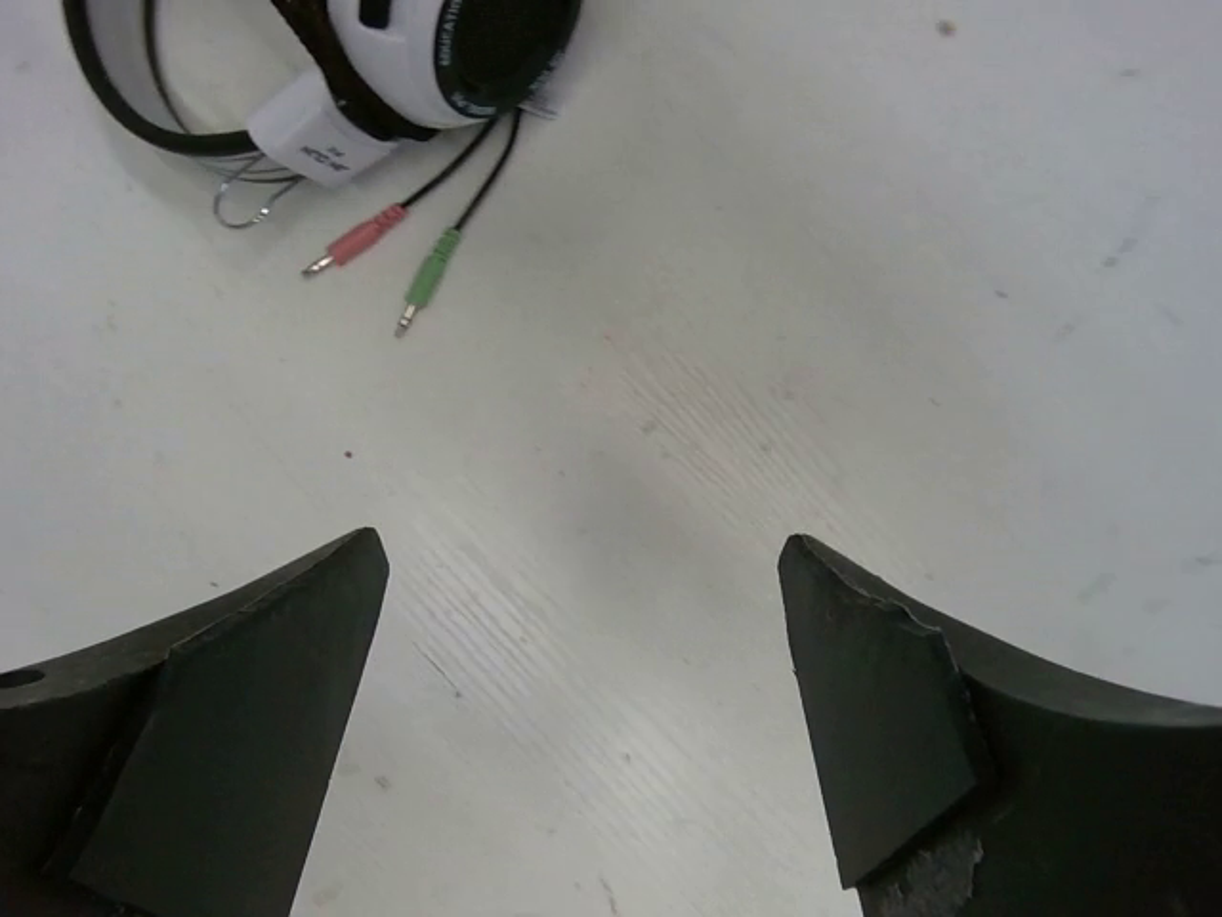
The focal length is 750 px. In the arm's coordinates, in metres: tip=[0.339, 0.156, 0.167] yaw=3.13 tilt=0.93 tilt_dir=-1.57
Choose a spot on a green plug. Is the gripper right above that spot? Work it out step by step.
Green plug: pixel (432, 268)
Spot straight below the gripper: (602, 527)
Error right in the image ≈ -0.067 m
Error up in the image ≈ 0.102 m
Image right, in the arm's axes = (cos(yaw), sin(yaw)) = (cos(3.13), sin(3.13)) = (-1.000, 0.012)
Image up, in the arm's axes = (-sin(yaw), cos(yaw)) = (-0.012, -1.000)
Move = error right · image right + error up · image up = -0.067 · (-1.000, 0.012) + 0.102 · (-0.012, -1.000) = (0.066, -0.103) m
New position = tip + move = (0.339, 0.156) + (0.066, -0.103) = (0.405, 0.053) m
Length of the move = √(0.066² + (-0.103)²) = 0.122 m
Lined up (within 0.02 m)? 0.122 ≥ 0.02, so no
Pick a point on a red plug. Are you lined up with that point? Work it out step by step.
Red plug: pixel (354, 239)
Spot straight below the gripper: (602, 527)
Error right in the image ≈ -0.099 m
Error up in the image ≈ 0.114 m
Image right, in the arm's axes = (cos(yaw), sin(yaw)) = (cos(3.13), sin(3.13)) = (-1.000, 0.012)
Image up, in the arm's axes = (-sin(yaw), cos(yaw)) = (-0.012, -1.000)
Move = error right · image right + error up · image up = -0.099 · (-1.000, 0.012) + 0.114 · (-0.012, -1.000) = (0.098, -0.115) m
New position = tip + move = (0.339, 0.156) + (0.098, -0.115) = (0.437, 0.041) m
Length of the move = √(0.098² + (-0.115)²) = 0.151 m
Lined up (within 0.02 m)? 0.151 ≥ 0.02, so no
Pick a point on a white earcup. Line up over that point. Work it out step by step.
White earcup: pixel (411, 50)
Spot straight below the gripper: (602, 527)
Error right in the image ≈ -0.056 m
Error up in the image ≈ 0.146 m
Image right, in the arm's axes = (cos(yaw), sin(yaw)) = (cos(3.13), sin(3.13)) = (-1.000, 0.012)
Image up, in the arm's axes = (-sin(yaw), cos(yaw)) = (-0.012, -1.000)
Move = error right · image right + error up · image up = -0.056 · (-1.000, 0.012) + 0.146 · (-0.012, -1.000) = (0.054, -0.147) m
New position = tip + move = (0.339, 0.156) + (0.054, -0.147) = (0.393, 0.009) m
Length of the move = √(0.054² + (-0.147)²) = 0.157 m
Lined up to begin with (within 0.02 m)? 0.157 ≥ 0.02, so no
